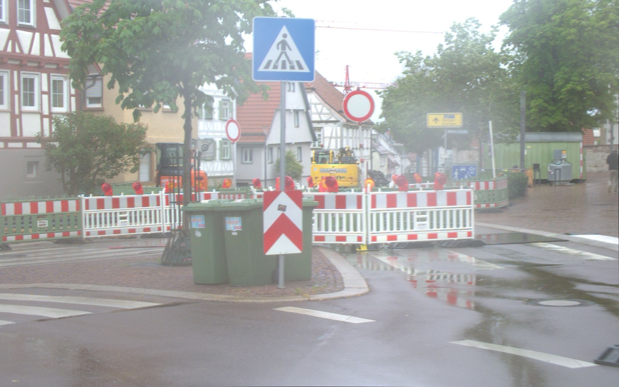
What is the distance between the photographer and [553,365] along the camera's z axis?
330 inches

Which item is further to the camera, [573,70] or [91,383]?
[573,70]

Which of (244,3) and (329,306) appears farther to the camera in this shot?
(244,3)

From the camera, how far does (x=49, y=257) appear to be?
20310mm

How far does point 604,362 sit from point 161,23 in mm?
9972

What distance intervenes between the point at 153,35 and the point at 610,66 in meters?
46.3

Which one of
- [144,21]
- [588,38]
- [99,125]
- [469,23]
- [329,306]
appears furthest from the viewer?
[588,38]

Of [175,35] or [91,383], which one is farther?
[175,35]

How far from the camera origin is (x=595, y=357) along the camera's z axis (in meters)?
8.04

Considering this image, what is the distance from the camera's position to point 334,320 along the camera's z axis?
10.9 m

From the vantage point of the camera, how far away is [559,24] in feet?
192

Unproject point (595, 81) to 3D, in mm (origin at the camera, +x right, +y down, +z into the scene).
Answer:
(15219, -5690, 58371)

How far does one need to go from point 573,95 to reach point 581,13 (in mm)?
4251

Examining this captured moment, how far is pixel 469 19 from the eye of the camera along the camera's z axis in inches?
1573

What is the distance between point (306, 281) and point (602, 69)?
4189cm

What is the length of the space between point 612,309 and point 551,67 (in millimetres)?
54379

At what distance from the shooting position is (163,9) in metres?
17.1

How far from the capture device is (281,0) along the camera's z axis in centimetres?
1733

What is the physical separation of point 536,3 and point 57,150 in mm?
33305

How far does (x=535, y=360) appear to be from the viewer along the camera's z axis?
862 cm

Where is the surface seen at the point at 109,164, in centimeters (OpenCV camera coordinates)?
(-632, -79, 3526)

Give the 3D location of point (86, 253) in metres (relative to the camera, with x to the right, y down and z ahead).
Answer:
(-4.22, 1.21, 21.10)

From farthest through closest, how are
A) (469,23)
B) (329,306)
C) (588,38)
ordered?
(588,38) > (469,23) > (329,306)
